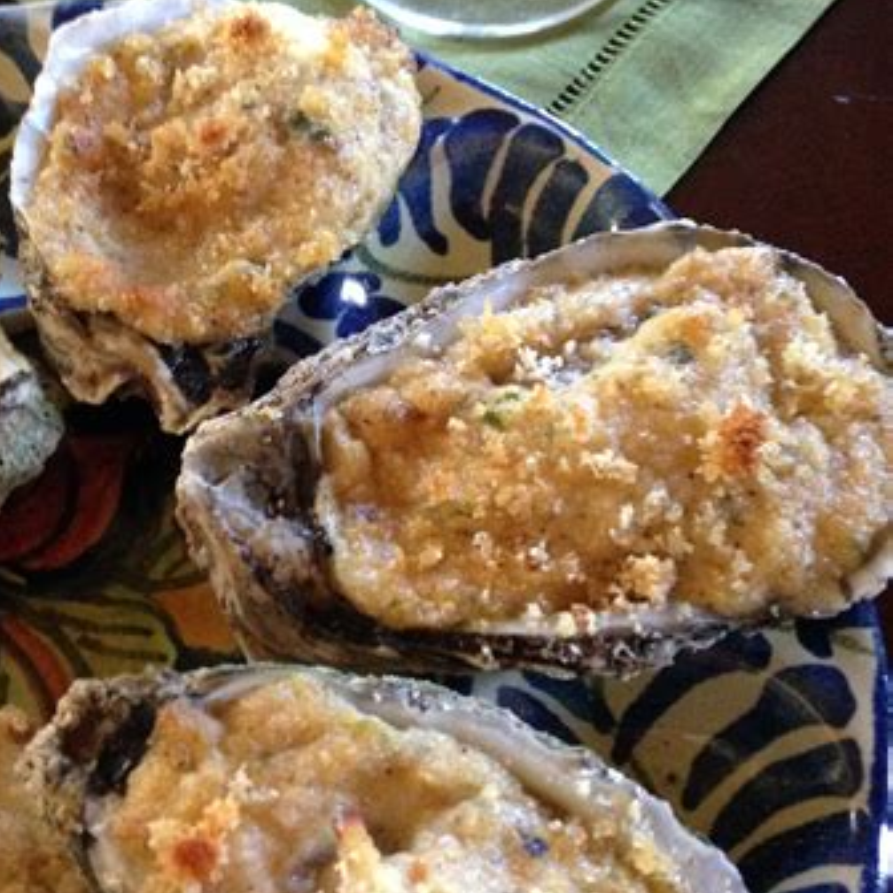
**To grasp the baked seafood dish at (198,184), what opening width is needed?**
2.4 in

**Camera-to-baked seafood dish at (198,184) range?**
18.3 in

